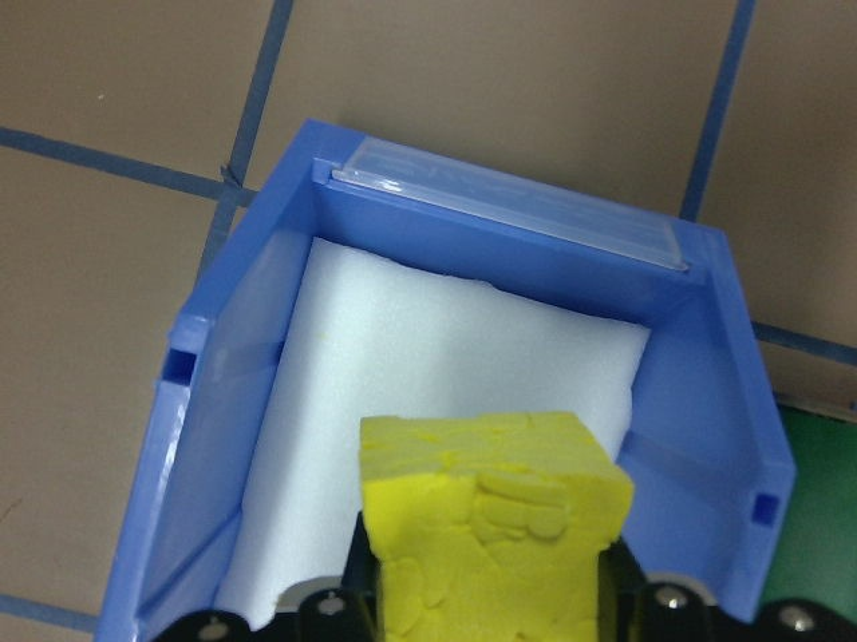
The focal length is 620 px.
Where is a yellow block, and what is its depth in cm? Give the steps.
Pixel: (488, 520)
Opposite edges: (364, 526), (621, 526)
Size in pixels = 621 - 364 = 257 px
Physical size: about 5.5 cm
Distance = focal length * physical size / size in pixels = 620 * 5.5 / 257 = 13.3 cm
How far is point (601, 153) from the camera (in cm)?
32.8
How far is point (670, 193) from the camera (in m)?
0.329
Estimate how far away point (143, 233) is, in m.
0.322
